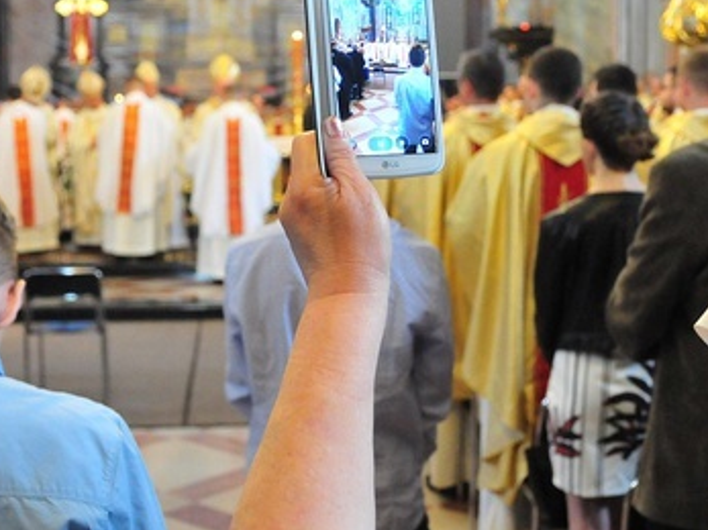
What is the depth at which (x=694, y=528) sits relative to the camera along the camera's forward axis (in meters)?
2.93

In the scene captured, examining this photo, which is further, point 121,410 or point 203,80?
point 203,80

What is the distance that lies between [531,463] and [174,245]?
963cm

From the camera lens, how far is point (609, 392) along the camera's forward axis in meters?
3.75

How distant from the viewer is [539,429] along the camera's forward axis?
416 cm

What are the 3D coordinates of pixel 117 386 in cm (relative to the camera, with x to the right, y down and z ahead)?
(-152, 78, 803)

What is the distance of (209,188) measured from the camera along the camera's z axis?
40.5 ft

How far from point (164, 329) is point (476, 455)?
5.14m

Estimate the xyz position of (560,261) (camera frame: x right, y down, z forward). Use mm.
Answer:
(623, -10, 3820)

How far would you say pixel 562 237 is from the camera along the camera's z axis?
3.81m

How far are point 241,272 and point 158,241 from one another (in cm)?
1062

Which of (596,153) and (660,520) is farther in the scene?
(596,153)

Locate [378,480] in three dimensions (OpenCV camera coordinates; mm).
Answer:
(54, 483, 2842)

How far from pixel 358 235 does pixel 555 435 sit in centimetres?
290

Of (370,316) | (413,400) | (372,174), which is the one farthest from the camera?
(413,400)

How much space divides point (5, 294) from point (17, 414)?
0.36 m

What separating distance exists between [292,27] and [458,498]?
19.2 meters

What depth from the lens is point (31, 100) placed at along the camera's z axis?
13437 millimetres

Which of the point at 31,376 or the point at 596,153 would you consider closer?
the point at 596,153

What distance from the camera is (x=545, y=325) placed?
3.90m

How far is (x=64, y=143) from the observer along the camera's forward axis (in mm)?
13578

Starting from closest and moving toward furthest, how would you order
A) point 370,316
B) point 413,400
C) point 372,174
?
1. point 370,316
2. point 372,174
3. point 413,400

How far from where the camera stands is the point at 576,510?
3919 mm
